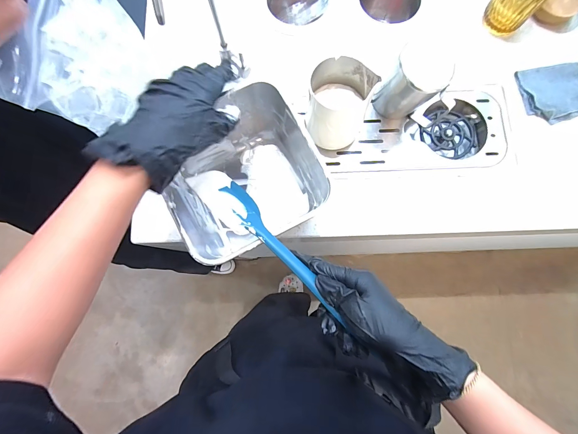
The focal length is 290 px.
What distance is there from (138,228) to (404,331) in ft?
1.353

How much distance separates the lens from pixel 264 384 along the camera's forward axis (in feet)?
0.996

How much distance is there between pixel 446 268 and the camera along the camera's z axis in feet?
3.840

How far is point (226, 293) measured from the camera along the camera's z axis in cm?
117.7

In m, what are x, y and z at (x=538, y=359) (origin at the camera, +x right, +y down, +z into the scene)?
(0.900, 0.512, 1.040)

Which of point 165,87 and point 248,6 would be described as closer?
point 165,87

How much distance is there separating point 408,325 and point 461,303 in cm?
102.8

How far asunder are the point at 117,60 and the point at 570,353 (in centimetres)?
155.3

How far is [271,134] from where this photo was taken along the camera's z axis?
0.462 metres

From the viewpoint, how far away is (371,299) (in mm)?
251

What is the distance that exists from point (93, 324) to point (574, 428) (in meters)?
1.775

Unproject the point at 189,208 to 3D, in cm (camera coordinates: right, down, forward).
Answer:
(-13.1, -1.2, 37.8)

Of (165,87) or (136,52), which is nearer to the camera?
(165,87)

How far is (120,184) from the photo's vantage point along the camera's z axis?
8.67 inches

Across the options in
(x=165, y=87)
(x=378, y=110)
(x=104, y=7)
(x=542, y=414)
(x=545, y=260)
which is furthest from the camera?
(x=545, y=260)

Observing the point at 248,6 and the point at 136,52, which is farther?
the point at 248,6

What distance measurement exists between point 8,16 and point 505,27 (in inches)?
25.83

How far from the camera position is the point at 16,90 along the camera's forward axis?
0.842ft

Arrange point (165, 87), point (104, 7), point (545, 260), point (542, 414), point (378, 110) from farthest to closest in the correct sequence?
1. point (545, 260)
2. point (542, 414)
3. point (378, 110)
4. point (104, 7)
5. point (165, 87)

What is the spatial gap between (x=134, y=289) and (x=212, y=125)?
1075 millimetres

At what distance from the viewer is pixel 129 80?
336mm

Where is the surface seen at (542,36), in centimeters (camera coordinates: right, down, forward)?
(43.6, -31.1, 49.3)

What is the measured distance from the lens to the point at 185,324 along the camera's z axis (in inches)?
44.41
